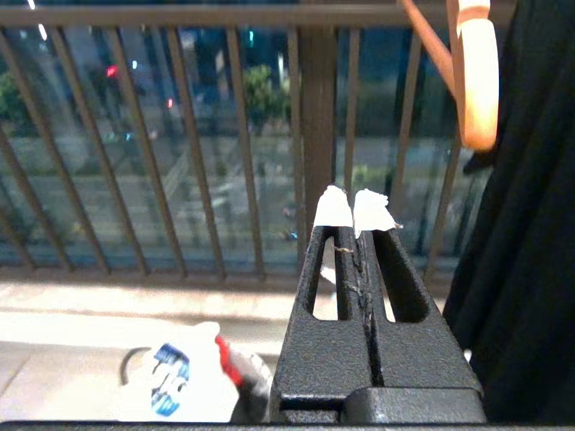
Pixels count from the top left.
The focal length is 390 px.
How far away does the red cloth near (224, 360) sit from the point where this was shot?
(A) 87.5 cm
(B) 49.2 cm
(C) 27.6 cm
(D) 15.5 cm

(A)

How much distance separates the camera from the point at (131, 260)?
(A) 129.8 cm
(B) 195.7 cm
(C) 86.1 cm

(A)

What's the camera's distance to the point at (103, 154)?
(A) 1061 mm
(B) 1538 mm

(A)

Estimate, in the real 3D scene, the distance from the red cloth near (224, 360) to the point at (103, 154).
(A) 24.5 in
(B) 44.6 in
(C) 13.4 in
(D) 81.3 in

(A)

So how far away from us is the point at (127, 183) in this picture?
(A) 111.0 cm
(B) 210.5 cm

(A)

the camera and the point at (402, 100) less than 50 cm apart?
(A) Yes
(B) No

(B)

